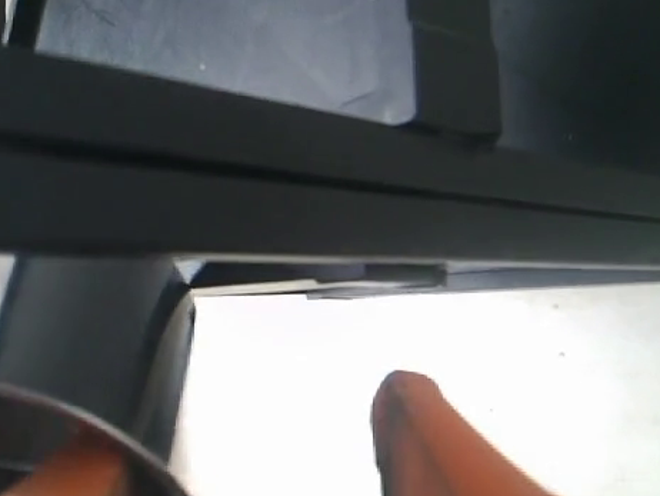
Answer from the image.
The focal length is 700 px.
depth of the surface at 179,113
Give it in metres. 0.081 m
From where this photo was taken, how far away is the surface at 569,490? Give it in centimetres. 28.9 cm
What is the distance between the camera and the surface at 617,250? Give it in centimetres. 14.5 cm
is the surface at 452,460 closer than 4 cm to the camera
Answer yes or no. no
